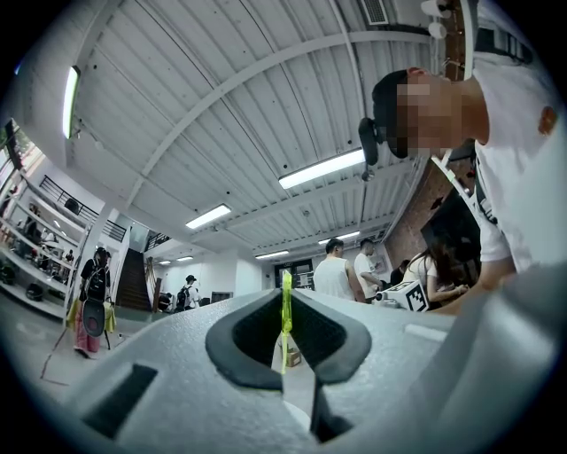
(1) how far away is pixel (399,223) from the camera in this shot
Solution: ~337.5 centimetres
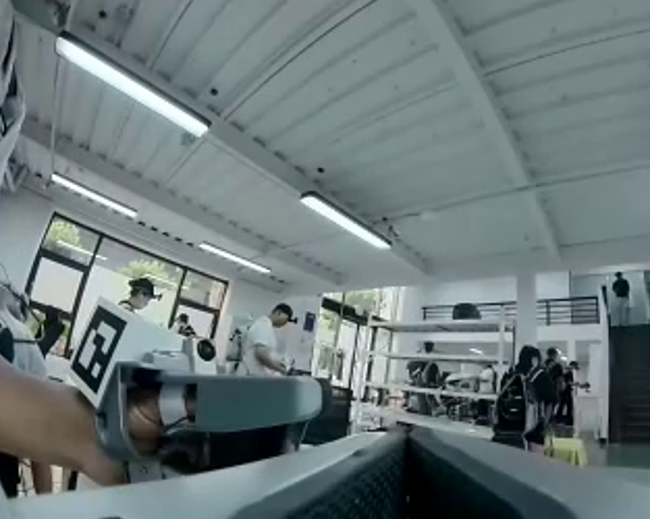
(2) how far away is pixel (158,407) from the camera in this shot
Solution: ~19.2 centimetres
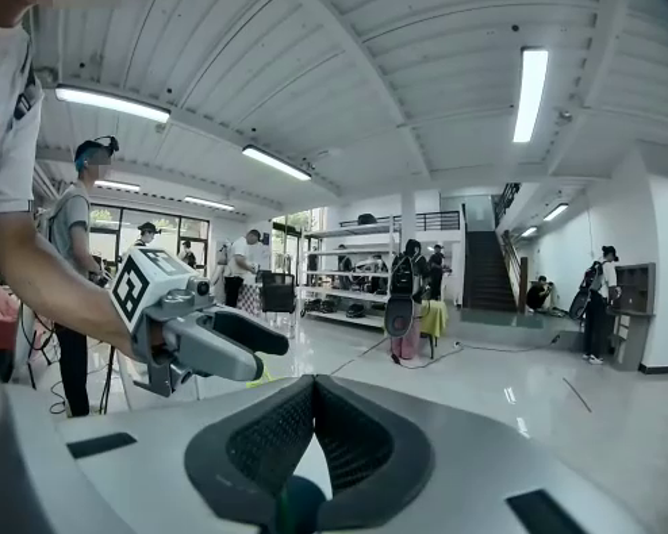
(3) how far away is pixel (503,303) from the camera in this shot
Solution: ~469.6 centimetres
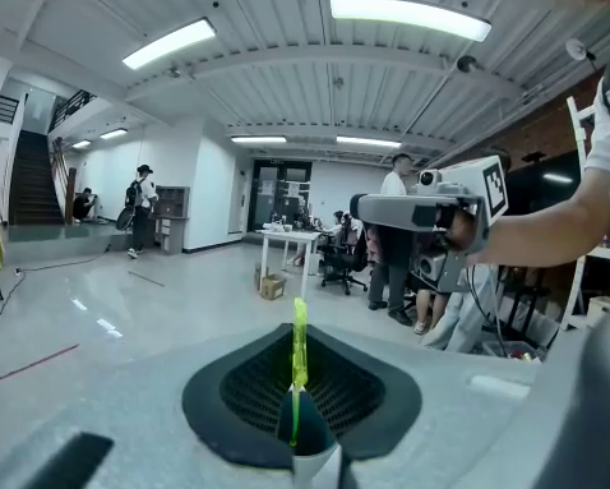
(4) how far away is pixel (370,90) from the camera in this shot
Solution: ~229.0 centimetres
